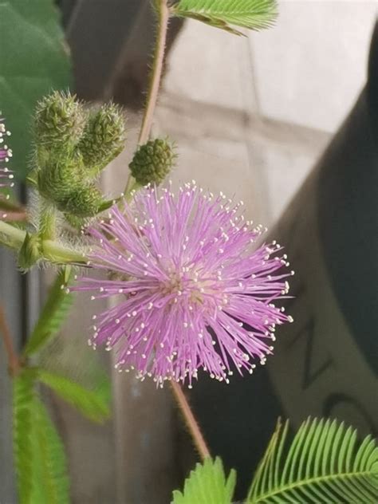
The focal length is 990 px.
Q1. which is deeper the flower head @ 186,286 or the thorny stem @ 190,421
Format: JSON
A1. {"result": "thorny stem"}

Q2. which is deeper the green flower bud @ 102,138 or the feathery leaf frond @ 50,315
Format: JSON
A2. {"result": "feathery leaf frond"}

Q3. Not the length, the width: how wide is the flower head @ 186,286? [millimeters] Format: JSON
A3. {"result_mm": 22}

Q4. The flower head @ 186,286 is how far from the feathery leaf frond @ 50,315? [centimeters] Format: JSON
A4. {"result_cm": 2.7}

